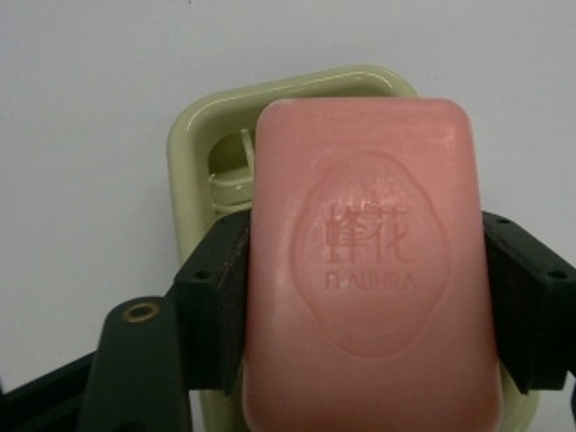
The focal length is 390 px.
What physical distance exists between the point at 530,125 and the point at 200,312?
0.157 m

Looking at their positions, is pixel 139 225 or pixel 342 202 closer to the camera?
pixel 342 202

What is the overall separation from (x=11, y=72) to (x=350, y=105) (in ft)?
0.571

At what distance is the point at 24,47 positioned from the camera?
192 mm

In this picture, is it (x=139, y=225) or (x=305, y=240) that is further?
(x=139, y=225)

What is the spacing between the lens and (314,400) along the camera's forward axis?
0.240 ft

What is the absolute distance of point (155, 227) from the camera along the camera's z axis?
0.151 meters

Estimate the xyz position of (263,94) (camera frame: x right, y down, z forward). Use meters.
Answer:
(-0.008, -0.041, 0.133)

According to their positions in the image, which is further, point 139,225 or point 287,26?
point 287,26

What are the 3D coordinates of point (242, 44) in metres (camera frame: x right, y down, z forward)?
(-0.021, -0.080, 0.184)

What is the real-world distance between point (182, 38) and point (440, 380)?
18.1cm

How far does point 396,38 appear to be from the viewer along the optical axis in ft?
0.590

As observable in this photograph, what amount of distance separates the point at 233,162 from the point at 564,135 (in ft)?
0.448

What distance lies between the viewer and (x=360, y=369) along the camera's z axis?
73mm

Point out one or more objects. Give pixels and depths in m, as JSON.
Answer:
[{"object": "pale green soap dish", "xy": [209, 135], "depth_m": 0.135}, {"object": "pink soap bar", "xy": [369, 261], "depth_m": 0.078}]

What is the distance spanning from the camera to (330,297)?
77 mm

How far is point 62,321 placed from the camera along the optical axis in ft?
0.460

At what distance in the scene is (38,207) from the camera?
15.8 cm
